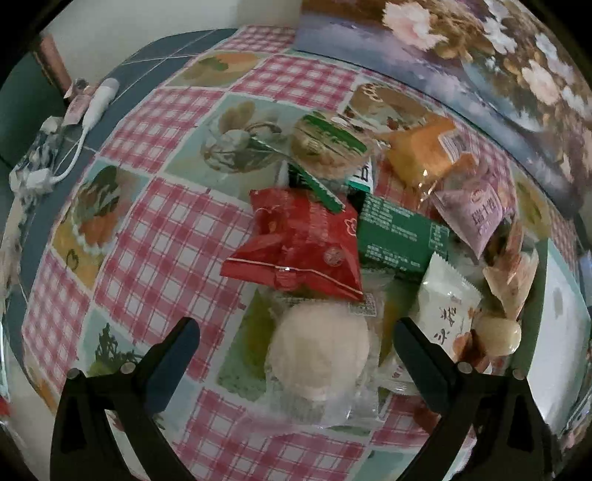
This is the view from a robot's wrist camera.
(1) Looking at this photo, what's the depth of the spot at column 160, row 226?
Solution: 152 mm
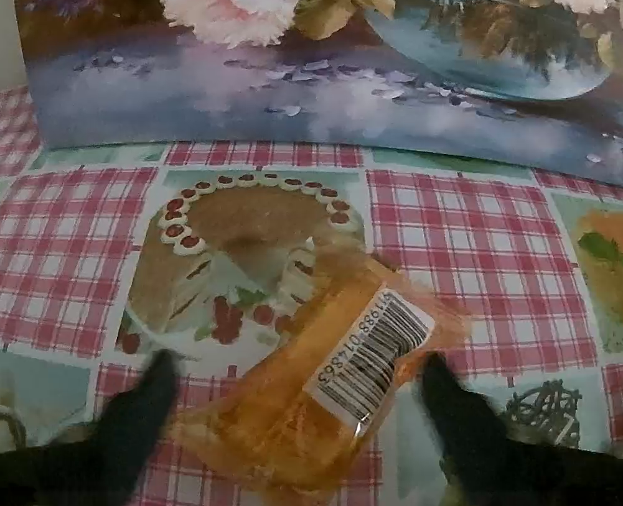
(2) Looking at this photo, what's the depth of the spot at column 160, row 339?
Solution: 155 mm
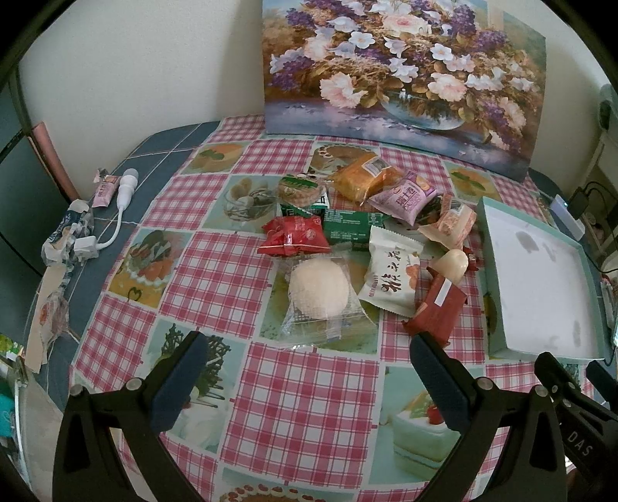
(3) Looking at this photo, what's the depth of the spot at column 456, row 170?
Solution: 355 mm
